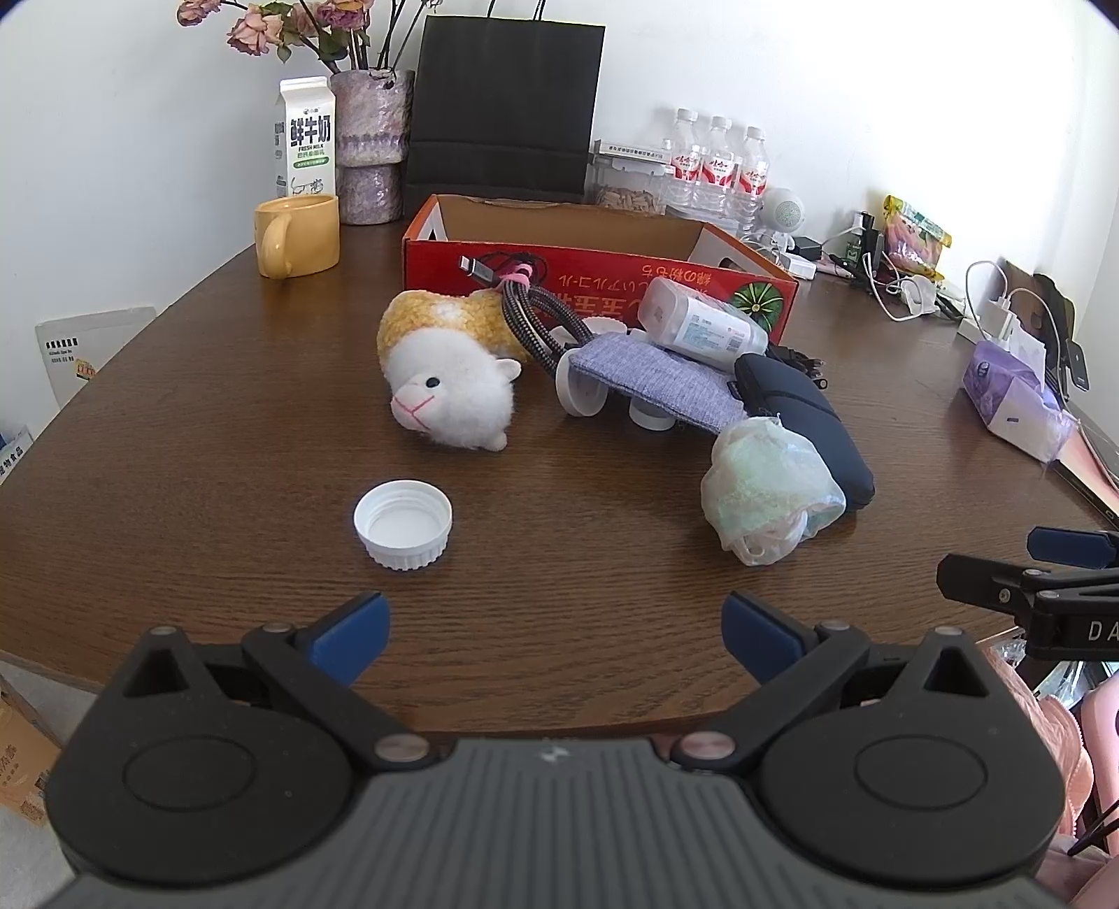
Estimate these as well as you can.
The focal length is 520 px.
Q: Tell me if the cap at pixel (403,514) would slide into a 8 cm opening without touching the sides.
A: Yep.
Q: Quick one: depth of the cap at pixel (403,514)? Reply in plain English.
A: Seen from the camera, the cap at pixel (403,514) lies at a depth of 21.2 cm.
